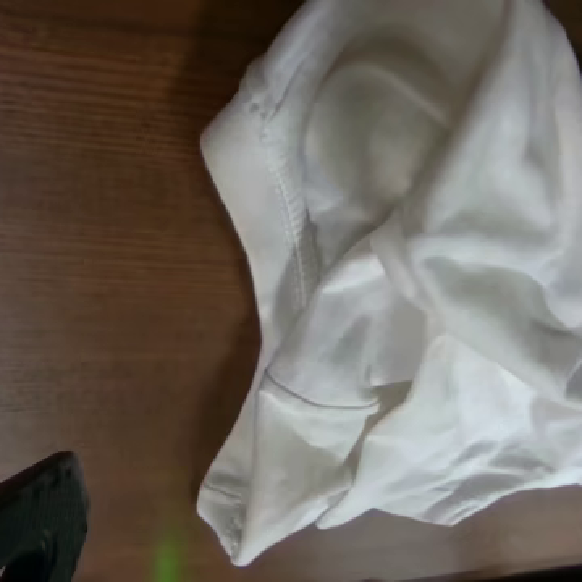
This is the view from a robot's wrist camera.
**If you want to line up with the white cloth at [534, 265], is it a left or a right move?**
right

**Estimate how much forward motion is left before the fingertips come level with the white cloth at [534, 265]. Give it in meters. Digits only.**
0.067

